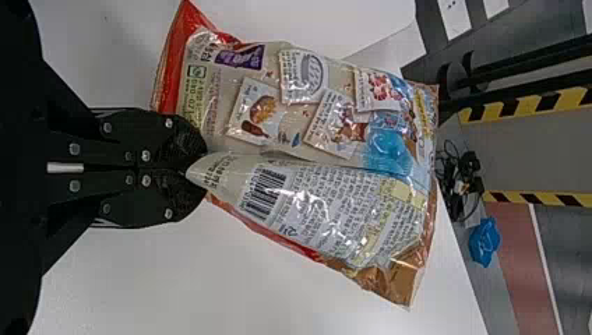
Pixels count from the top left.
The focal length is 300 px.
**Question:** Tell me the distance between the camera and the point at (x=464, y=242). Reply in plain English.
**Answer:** The z-distance from the camera to the point at (x=464, y=242) is 6.8 feet.

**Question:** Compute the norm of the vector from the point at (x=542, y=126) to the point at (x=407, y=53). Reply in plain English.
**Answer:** A string stretched from the point at (x=542, y=126) to the point at (x=407, y=53) would measure 3.0 feet.

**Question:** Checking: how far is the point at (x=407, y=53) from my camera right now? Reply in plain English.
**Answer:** Seen from the camera, the point at (x=407, y=53) lies at a depth of 5.7 feet.

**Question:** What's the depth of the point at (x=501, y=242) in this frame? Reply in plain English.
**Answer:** In this image, the depth of the point at (x=501, y=242) is roughly 8.2 feet.

